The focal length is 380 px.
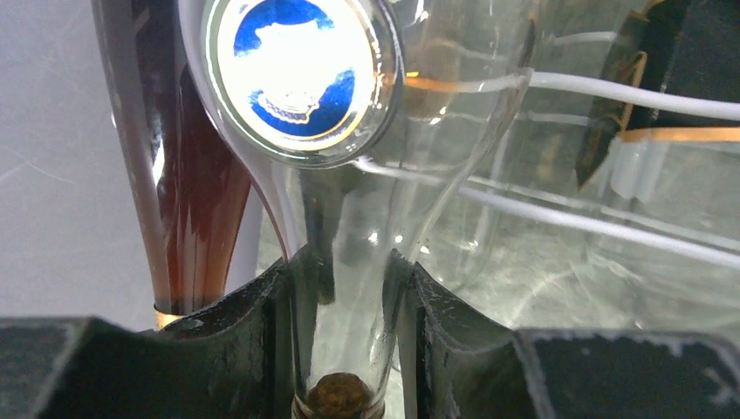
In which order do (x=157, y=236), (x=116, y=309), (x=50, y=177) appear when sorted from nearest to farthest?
(x=157, y=236), (x=50, y=177), (x=116, y=309)

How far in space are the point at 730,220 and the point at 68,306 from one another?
15.42 inches

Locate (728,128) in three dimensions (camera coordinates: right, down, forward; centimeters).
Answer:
(10.5, -2.4, 10.9)

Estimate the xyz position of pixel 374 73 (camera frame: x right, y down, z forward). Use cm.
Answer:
(0.2, -3.5, 9.6)

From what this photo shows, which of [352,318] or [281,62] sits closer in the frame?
[281,62]

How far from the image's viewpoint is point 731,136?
109 mm

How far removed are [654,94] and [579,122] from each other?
0.324 ft

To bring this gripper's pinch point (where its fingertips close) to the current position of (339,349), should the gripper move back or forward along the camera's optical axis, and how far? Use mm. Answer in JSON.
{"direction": "back", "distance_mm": 27}

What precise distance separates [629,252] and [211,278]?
20.8 centimetres

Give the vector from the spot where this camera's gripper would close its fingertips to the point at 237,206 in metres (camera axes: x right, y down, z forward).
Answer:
(-0.054, -0.020, 0.024)

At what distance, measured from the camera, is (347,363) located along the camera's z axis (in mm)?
123

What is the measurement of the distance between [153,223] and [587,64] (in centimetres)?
22.2

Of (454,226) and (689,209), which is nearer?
(689,209)

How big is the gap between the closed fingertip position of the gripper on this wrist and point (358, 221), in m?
0.036

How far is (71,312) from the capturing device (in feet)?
0.870

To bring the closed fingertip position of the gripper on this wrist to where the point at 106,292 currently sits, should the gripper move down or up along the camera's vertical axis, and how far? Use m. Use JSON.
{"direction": "down", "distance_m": 0.044}

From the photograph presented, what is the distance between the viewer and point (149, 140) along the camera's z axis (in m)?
0.148

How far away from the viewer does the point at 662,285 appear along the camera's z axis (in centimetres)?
18.3

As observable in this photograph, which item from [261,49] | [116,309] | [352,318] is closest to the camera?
[261,49]

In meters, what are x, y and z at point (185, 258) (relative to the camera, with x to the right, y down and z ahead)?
(-0.082, 0.021, 0.168)

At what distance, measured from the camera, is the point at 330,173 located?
0.108 metres

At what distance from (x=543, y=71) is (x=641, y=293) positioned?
0.414 ft

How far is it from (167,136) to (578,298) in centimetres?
21.6

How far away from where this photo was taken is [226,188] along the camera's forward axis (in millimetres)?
164

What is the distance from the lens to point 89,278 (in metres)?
0.270

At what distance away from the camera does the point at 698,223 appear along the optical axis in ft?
0.567

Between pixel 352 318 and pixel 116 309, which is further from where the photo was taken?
pixel 116 309
